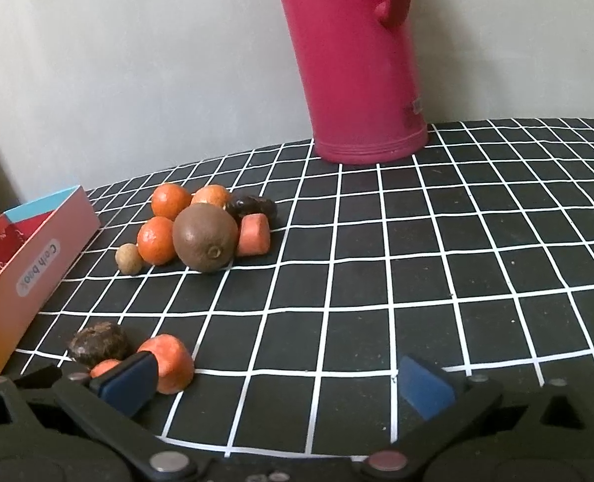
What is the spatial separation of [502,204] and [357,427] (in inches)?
8.67

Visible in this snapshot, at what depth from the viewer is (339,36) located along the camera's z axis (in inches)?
12.15

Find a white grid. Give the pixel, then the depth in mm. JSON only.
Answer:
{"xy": [462, 279], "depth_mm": 218}

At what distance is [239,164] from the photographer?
451mm

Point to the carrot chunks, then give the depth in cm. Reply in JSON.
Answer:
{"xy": [169, 361], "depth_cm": 18.4}

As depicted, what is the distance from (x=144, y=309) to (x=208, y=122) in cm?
33.4

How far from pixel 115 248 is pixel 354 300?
0.257 meters

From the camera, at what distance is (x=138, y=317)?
10.06 inches

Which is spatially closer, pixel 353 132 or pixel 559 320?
pixel 559 320

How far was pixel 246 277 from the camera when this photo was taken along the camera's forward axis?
10.48 inches

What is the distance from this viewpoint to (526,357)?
0.528ft

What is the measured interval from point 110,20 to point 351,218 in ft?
1.512

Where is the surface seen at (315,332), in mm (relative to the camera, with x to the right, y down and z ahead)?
(11, 54, 211)

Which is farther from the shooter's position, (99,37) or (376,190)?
(99,37)

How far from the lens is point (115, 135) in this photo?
0.534m

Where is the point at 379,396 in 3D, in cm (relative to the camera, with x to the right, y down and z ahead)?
(4.1, 7.6, 16.7)

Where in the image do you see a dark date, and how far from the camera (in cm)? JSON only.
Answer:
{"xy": [251, 207], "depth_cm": 28.8}

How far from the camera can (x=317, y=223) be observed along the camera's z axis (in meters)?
0.305

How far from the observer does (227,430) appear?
0.167 meters
